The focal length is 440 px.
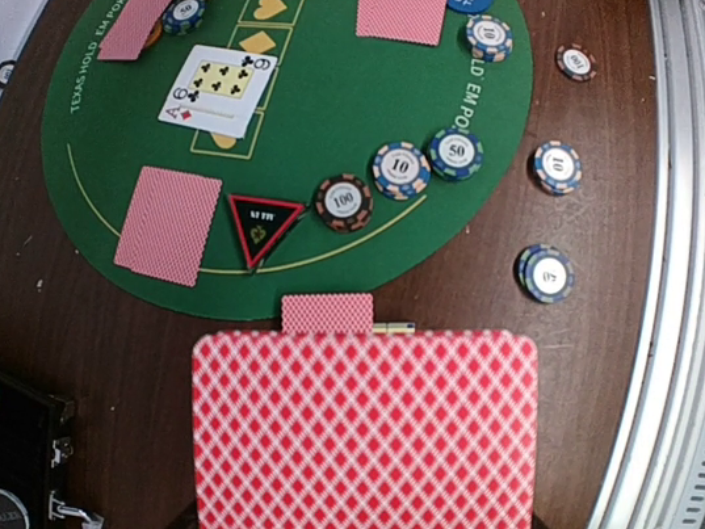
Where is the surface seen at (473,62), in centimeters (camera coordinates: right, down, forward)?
(10.2, -17.3, 34.0)

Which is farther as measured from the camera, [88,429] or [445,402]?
[88,429]

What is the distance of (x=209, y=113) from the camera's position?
0.352m

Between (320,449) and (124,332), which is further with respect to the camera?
(124,332)

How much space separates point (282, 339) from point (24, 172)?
45.6cm

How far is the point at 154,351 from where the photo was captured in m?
0.330

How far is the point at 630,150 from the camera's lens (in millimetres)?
321

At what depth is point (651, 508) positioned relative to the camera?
0.273 metres

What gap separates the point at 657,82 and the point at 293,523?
1.490ft

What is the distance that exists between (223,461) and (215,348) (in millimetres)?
21

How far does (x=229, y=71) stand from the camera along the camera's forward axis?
0.357 meters

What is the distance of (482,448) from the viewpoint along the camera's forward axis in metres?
0.069

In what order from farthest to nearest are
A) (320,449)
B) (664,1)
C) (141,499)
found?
(664,1) > (141,499) > (320,449)

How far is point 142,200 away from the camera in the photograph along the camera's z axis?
346 millimetres

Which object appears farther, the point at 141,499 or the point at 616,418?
the point at 141,499

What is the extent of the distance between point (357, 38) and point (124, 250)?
269 millimetres

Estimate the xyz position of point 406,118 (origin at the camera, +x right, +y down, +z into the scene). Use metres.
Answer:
(0.042, -0.116, 0.337)

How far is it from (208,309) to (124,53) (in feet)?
0.904

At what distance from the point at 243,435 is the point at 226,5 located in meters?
0.423

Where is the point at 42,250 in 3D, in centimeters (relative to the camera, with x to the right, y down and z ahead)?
(-29.7, -1.9, 35.3)

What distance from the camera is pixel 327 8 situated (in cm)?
36.0

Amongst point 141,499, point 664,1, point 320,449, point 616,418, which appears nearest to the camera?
point 320,449

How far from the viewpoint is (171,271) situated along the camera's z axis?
0.334 metres
